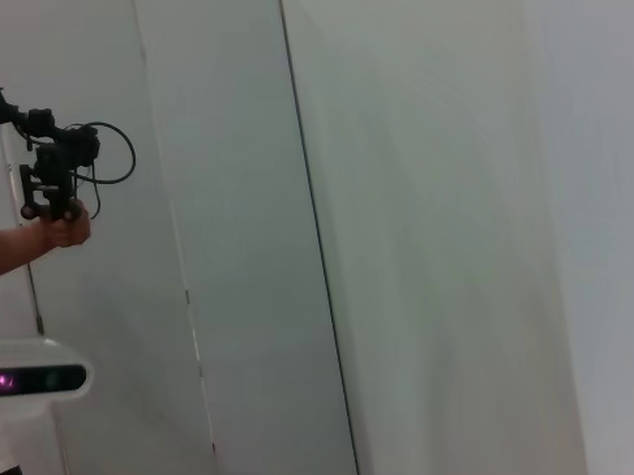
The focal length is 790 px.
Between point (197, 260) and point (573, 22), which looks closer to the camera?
point (573, 22)

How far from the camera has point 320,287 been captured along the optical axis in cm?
186.7

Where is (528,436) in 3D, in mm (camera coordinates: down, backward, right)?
(266, -1042, 283)

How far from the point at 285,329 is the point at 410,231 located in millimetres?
682

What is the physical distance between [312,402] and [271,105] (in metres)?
0.724

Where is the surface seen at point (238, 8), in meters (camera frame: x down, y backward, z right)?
(-0.478, -1.682, -0.164)

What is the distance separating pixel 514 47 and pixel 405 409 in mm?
787

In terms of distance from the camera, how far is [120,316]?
73.06 inches

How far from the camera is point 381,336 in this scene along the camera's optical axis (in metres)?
1.525

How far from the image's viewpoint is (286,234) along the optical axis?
183.3 cm

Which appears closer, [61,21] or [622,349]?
[622,349]

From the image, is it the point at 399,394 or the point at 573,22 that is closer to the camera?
the point at 573,22

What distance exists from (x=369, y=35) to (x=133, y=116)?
653 mm

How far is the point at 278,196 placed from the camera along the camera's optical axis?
71.14 inches

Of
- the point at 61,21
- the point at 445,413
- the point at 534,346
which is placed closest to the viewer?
the point at 534,346

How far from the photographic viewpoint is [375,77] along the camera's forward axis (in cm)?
127.8

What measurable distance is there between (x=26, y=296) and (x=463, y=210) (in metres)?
1.152

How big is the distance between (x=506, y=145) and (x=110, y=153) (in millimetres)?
1029

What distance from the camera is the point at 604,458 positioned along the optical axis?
801 millimetres

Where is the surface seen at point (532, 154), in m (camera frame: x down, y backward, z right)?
(-0.095, -0.904, 0.247)

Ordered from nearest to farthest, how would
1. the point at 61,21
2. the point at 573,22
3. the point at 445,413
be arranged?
the point at 573,22, the point at 445,413, the point at 61,21

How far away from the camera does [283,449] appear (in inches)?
76.51

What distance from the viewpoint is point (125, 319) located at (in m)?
1.860
